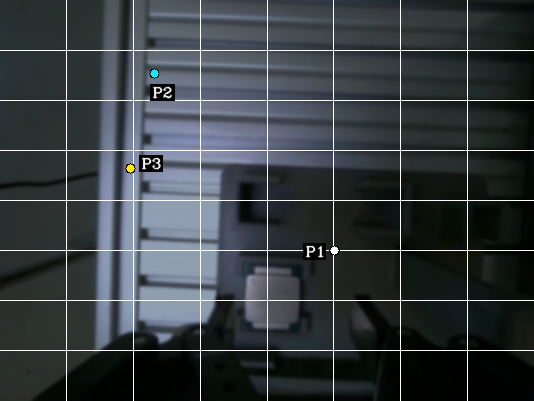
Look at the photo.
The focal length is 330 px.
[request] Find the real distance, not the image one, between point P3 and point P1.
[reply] 18.2 centimetres
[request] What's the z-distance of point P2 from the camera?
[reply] 27.2 centimetres
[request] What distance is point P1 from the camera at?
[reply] 26.9 centimetres
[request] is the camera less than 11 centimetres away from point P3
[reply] no
